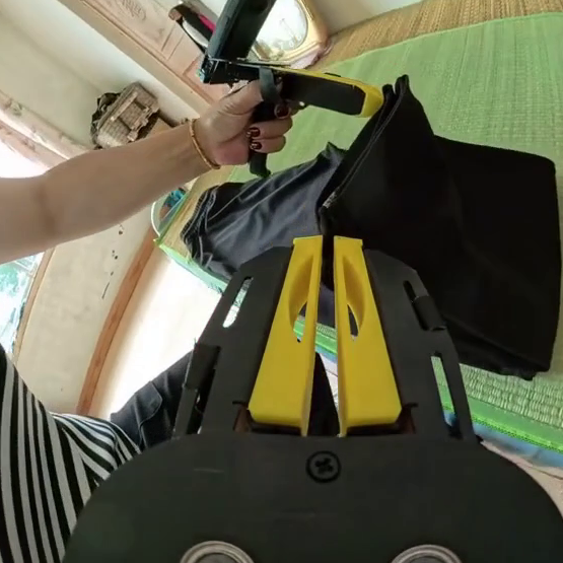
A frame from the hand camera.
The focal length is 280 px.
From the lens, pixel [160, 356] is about 1.796 metres away.
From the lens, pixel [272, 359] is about 0.075 metres away.
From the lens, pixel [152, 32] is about 1.142 metres away.
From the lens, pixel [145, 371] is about 1.895 metres away.
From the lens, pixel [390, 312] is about 0.081 metres away.
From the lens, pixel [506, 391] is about 0.178 metres away.
